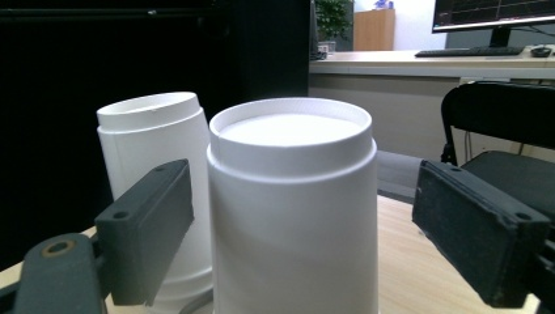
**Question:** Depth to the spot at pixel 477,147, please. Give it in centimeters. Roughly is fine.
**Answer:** 130

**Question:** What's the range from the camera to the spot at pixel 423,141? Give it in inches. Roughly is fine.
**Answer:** 59

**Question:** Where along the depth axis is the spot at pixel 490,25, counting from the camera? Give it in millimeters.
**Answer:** 1368

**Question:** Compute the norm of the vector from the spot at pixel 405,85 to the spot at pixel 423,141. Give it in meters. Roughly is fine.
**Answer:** 0.31

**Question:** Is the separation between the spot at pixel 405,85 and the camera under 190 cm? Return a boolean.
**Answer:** true

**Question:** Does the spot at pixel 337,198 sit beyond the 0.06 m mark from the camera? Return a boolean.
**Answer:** true

